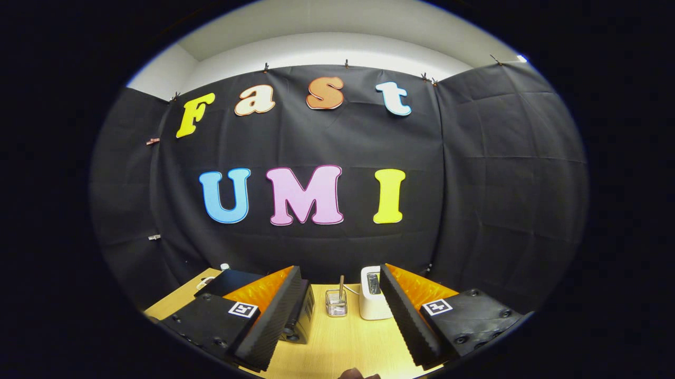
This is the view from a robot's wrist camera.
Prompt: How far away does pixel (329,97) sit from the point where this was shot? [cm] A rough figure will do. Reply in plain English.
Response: Pixel (329,97) is at a depth of 76 centimetres.

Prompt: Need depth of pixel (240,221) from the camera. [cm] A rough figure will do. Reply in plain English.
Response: The camera is separated from pixel (240,221) by 77 centimetres.

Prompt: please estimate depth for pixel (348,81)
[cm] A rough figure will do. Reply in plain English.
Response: Pixel (348,81) appears at a camera distance of 75 centimetres.

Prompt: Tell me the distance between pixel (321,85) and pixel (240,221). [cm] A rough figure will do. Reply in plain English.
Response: Measured point to point, pixel (321,85) and pixel (240,221) are 94 centimetres apart.

